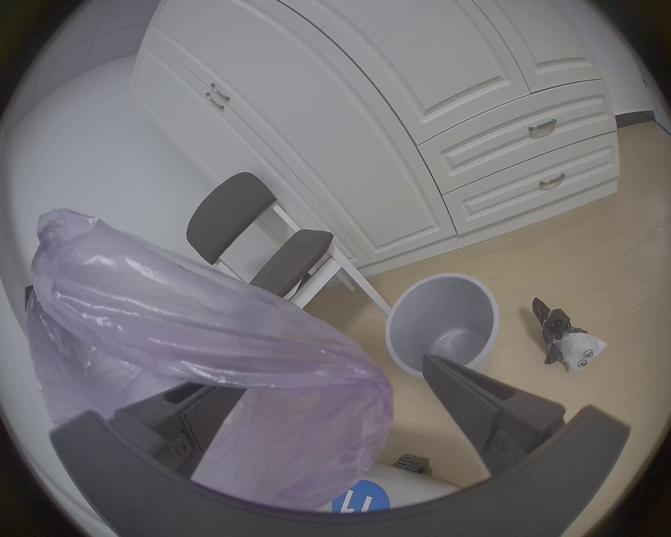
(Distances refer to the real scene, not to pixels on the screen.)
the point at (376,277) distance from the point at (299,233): 0.457 m.
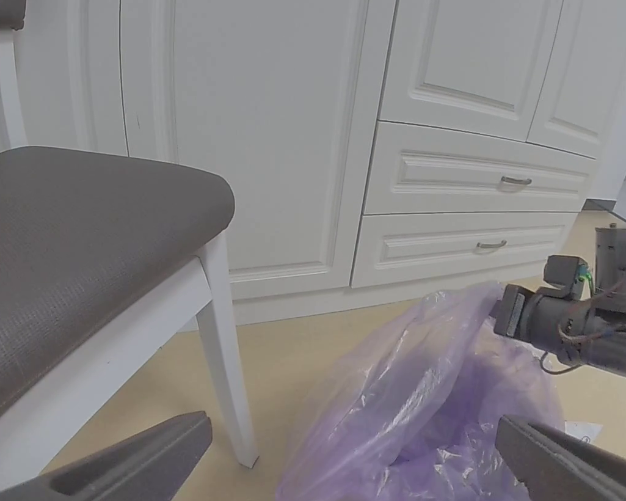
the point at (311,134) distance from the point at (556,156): 0.654 m.
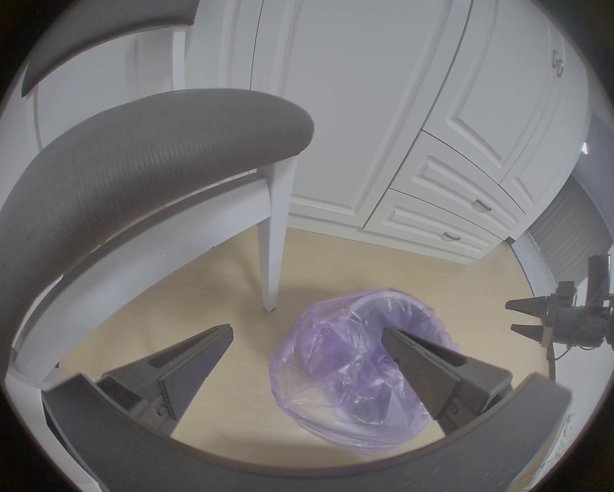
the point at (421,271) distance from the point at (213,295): 0.784 m.
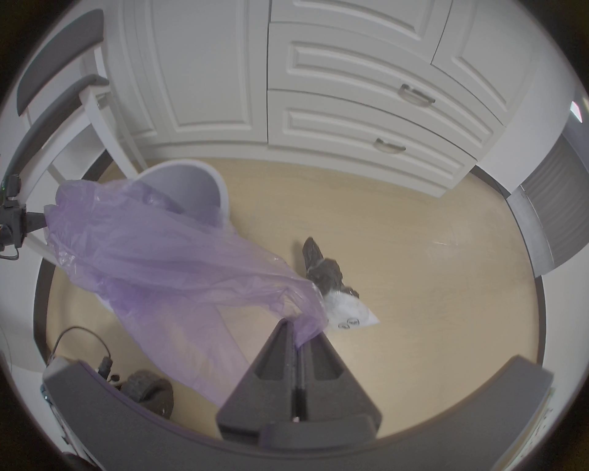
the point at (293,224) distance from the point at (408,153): 0.466 m.
